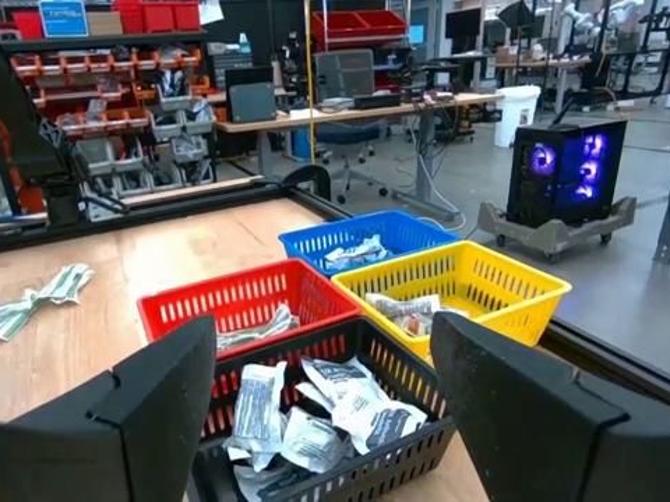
In tool coordinates, the vertical delta from the gripper's pointing axis to the black basket near (374, 473) is 14cm down.
The distance from the fingertips to the red tray near (240, 297) is 30cm.
The lateral offset of the black basket near (374, 473) from the gripper fingertips is 4cm right.
To be level with the black basket near (374, 473), the gripper must still advance 9cm.
For the fingertips to be even with the blue basket near (408, 236), the arm must advance 38cm.
